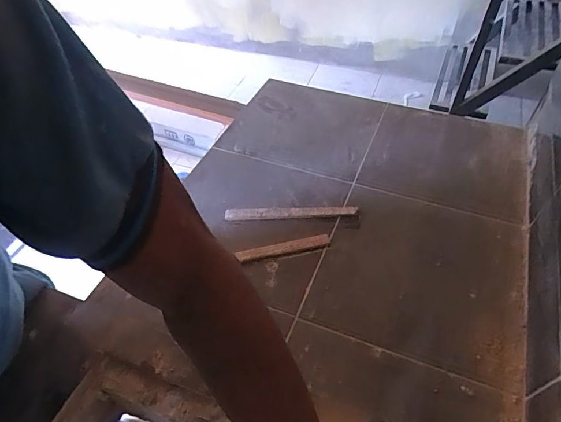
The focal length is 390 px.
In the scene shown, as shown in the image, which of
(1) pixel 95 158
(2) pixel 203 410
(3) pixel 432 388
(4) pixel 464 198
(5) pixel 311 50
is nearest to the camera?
(1) pixel 95 158

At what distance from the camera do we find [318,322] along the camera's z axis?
540 millimetres

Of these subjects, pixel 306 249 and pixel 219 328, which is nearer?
pixel 219 328

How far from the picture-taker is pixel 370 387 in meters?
0.473

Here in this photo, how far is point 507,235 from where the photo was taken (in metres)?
0.649

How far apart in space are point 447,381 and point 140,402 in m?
0.367

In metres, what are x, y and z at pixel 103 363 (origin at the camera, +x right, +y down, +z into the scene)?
(-0.196, 0.169, 0.421)

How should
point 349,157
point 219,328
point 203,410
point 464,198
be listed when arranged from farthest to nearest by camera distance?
point 349,157 → point 464,198 → point 203,410 → point 219,328

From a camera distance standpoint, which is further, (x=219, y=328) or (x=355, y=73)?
(x=355, y=73)

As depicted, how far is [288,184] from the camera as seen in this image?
29.24 inches

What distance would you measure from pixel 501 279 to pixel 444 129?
0.377 meters

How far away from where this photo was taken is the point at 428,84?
101.06 inches

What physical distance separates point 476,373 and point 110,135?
0.505m

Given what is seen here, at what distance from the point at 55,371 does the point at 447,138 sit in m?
0.787

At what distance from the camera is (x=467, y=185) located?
0.736 metres

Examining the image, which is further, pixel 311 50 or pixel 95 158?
pixel 311 50

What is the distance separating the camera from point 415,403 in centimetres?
46.1

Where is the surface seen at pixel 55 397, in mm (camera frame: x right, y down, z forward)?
(-230, 191, 386)

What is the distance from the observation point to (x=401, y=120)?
89.4cm

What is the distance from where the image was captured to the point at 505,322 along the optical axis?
540 mm

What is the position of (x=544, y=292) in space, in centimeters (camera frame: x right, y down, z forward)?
(34.8, 10.7, 51.7)

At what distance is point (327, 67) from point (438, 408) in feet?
8.438

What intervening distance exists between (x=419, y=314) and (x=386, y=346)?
0.074 metres
